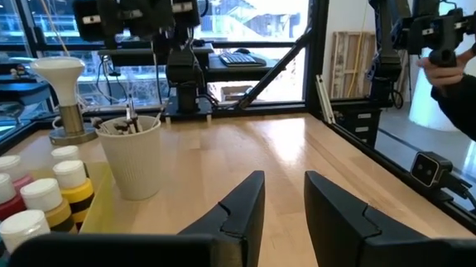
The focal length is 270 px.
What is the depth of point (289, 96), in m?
0.85
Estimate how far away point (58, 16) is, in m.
2.90
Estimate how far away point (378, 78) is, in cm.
85.0
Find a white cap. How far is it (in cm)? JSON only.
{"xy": [39, 192], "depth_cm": 23.8}
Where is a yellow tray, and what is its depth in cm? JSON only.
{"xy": [98, 224], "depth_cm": 29.3}
